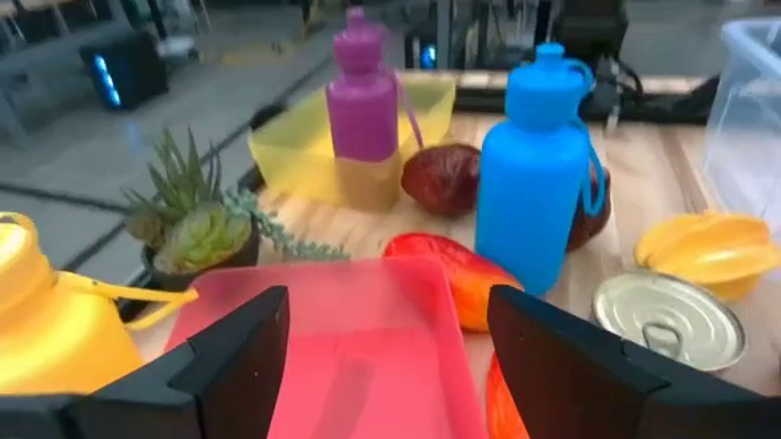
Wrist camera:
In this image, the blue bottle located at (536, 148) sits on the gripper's right.
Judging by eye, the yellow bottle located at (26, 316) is 18.6 centimeters from the camera.
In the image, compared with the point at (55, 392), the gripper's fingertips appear higher.
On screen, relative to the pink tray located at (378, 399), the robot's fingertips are higher.
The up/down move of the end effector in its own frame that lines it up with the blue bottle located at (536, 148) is 0.3 centimeters up.
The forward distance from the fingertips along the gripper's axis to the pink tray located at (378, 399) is 14.4 centimeters.
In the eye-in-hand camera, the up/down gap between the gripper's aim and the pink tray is 16.4 centimeters down.
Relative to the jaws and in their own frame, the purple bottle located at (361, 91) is 0.7 centimeters to the left, 3.1 centimeters up and 33.8 centimeters forward.
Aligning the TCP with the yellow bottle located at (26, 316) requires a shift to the left.
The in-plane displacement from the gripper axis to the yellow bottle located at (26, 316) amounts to 15.4 centimeters to the left and 4.7 centimeters down.
